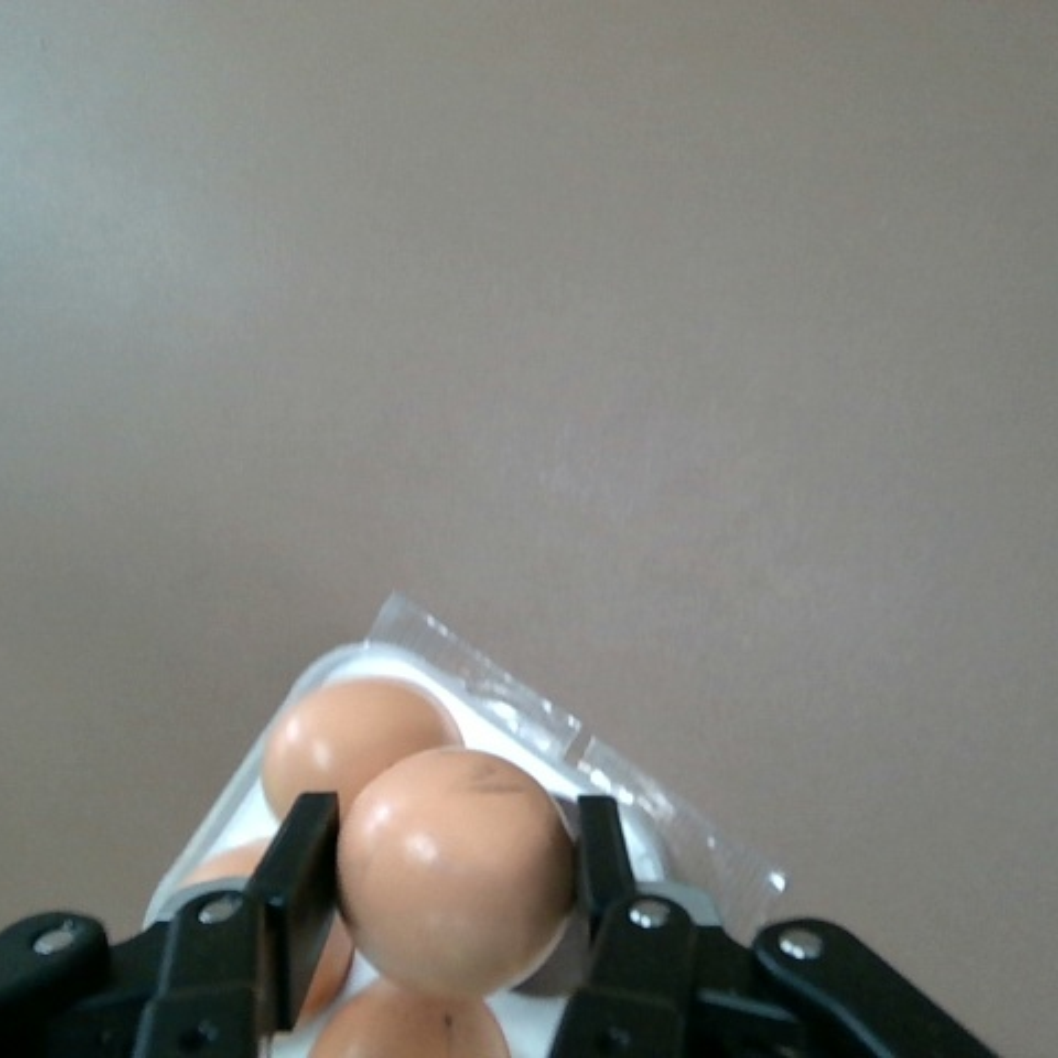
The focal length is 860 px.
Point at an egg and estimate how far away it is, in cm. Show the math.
Pixel: (455, 847)
Endpoints: (455, 750), (455, 995)
Apparent size = 995 − 750 = 245 px
Real size ≈ 3.8 cm
Depth = focal length × real size / apparent size = 860 × 3.8 / 245 = 13.3 cm
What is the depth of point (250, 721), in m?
0.250
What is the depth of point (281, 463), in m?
0.274
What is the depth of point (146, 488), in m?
0.286
